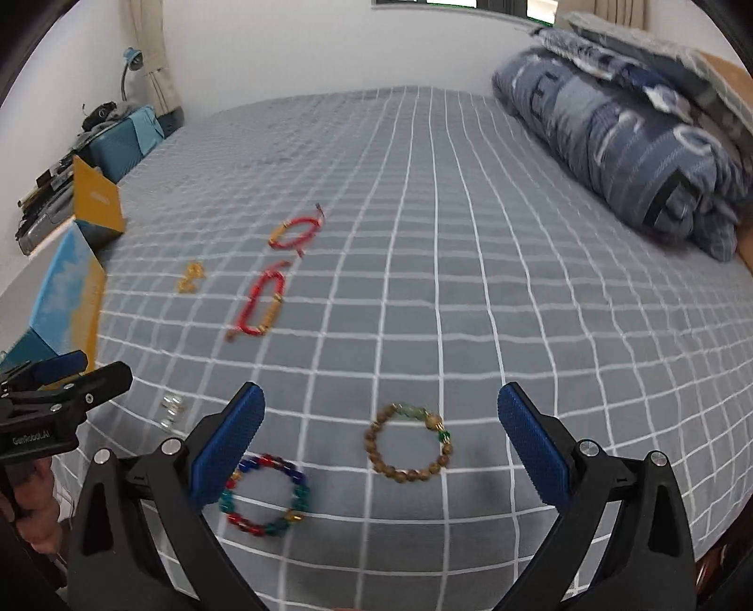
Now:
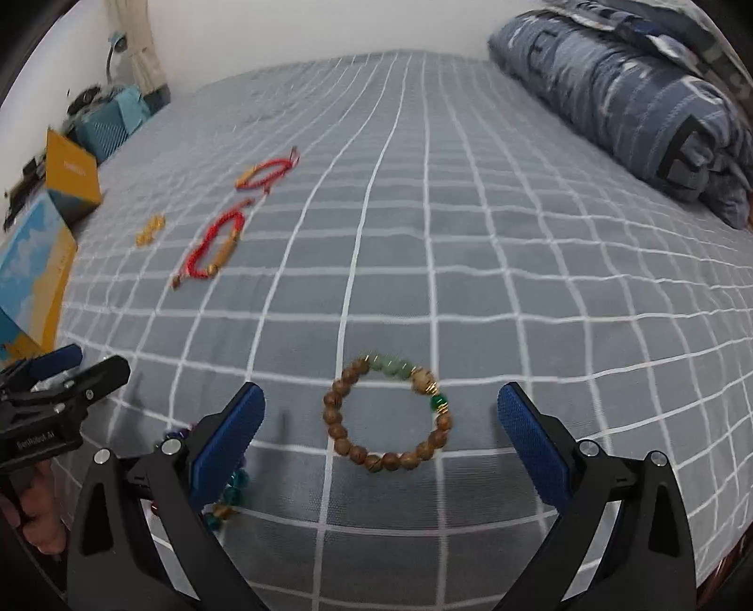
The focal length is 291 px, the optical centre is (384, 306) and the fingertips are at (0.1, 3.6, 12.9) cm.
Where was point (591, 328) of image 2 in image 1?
[560, 381]
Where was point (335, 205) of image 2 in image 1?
[362, 273]
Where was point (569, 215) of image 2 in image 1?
[555, 279]
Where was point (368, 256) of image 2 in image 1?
[392, 324]
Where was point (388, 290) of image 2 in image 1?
[408, 353]
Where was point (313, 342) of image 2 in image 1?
[354, 393]
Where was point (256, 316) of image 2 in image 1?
[306, 371]
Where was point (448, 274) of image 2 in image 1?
[452, 341]
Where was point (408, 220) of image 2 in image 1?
[422, 290]
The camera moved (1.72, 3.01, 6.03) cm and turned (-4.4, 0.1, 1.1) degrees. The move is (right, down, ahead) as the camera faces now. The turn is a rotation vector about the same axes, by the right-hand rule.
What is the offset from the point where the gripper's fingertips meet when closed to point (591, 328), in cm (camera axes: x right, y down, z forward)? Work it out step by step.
Match in image 1: (560, 381)
Lens distortion: too large to triangulate
Depth by eye ≈ 15.0 cm
Right of the camera ≈ 13.2 cm
Down from the camera ≈ 1.4 cm
From the fingertips = (right, down, depth) - fingertips = (13.2, 1.4, 15.0) - (0.1, 3.6, 12.9) = (13.1, -2.2, 2.1) cm
If I closed now, would that point be between the fingertips? no
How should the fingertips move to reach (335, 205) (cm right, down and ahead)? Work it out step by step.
Match in image 1: (362, 273)
Lens distortion: too large to triangulate
Depth by eye ≈ 23.1 cm
Right of the camera ≈ -4.1 cm
Down from the camera ≈ -8.5 cm
From the fingertips = (right, down, depth) - fingertips = (-4.1, -8.5, 23.1) - (0.1, 3.6, 12.9) = (-4.2, -12.1, 10.2) cm
If I closed now, would that point be between the fingertips? no
